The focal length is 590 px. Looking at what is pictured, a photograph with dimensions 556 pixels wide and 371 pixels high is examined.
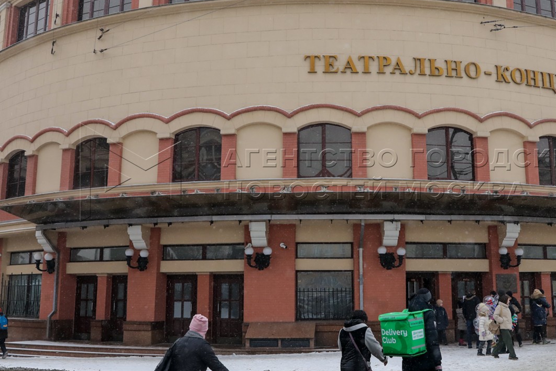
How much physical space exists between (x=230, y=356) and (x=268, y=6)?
11.4 meters

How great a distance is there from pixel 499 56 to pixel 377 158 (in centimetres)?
593

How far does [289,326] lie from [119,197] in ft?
21.1

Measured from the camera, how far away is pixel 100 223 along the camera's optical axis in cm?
1994

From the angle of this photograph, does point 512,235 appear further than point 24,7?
No

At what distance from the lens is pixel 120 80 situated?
21555 millimetres

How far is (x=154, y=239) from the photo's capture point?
2002cm

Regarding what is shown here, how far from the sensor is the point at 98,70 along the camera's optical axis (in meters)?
22.1

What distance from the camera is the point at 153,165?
2053 cm

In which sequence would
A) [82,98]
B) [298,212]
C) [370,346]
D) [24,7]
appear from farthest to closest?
[24,7] > [82,98] > [298,212] > [370,346]

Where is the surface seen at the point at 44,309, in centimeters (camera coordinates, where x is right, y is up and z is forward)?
(-828, -441, 2222)

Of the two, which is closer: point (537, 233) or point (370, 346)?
point (370, 346)

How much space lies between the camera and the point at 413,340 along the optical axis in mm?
7525

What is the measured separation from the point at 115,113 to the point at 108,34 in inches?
120

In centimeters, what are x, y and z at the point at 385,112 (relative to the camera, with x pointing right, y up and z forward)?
(355, 241, 1916)

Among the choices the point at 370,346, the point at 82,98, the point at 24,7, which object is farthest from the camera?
the point at 24,7

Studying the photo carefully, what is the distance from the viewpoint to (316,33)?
777 inches

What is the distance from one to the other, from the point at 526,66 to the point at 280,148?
9.40 metres

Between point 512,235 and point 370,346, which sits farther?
point 512,235

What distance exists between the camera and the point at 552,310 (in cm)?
2013

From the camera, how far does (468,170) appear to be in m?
19.6

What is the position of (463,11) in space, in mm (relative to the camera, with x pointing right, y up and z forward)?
(6491, 6094, 20089)

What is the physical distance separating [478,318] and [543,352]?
207 cm
